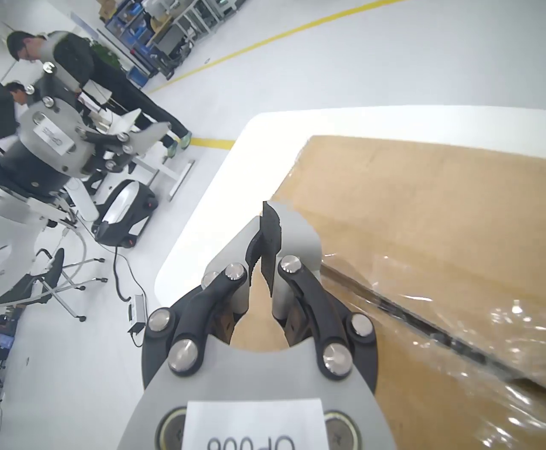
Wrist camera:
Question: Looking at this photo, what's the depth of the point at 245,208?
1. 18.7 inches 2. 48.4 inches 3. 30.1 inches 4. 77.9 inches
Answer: 1

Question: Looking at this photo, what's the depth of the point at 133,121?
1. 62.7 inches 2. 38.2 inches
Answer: 1

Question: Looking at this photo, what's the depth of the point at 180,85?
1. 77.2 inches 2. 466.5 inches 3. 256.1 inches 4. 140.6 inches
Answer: 4

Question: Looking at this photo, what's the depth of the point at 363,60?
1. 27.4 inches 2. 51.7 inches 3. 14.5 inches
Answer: 2

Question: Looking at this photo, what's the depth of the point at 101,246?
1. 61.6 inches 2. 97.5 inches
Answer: 2

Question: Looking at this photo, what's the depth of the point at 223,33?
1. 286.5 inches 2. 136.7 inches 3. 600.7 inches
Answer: 2

